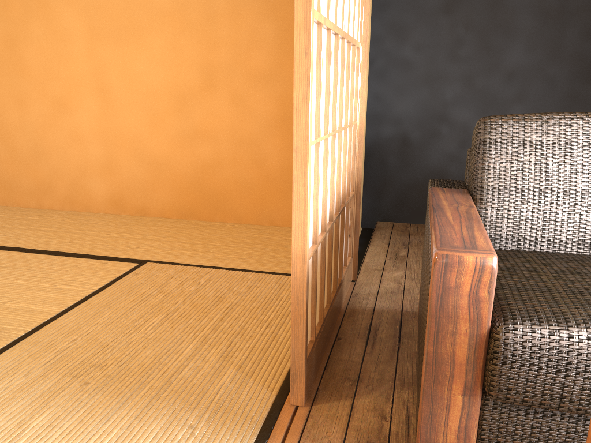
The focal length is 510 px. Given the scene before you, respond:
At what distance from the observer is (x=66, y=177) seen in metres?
3.48

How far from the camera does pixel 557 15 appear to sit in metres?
2.82

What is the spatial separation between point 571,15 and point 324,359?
2.43 meters

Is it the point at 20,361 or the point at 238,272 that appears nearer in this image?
the point at 20,361

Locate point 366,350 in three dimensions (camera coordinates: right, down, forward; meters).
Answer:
(0.24, 0.39, 1.69)

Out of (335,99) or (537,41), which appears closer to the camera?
(335,99)

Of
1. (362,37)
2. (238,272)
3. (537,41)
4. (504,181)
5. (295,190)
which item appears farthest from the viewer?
(537,41)

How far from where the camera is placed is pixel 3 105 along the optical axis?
3.44 metres

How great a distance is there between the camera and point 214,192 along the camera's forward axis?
10.7 ft

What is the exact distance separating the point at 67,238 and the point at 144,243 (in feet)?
1.52

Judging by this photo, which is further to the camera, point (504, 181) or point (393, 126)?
point (393, 126)

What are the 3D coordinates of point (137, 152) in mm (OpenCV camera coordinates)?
(-1018, -511, 3301)

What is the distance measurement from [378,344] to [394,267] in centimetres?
81

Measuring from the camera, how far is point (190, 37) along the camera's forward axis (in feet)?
9.92

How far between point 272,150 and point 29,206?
1.84 m

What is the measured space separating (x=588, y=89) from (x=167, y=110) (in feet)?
8.07

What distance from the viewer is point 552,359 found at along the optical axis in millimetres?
975

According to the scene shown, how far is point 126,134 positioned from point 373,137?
1578mm

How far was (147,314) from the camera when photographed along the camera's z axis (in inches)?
76.6

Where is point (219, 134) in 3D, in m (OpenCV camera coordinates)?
(-0.47, -0.60, 3.14)

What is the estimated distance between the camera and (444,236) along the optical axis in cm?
111

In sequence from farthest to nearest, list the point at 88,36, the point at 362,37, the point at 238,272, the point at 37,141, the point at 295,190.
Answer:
the point at 37,141, the point at 88,36, the point at 238,272, the point at 362,37, the point at 295,190

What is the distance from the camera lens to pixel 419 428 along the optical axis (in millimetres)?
1114
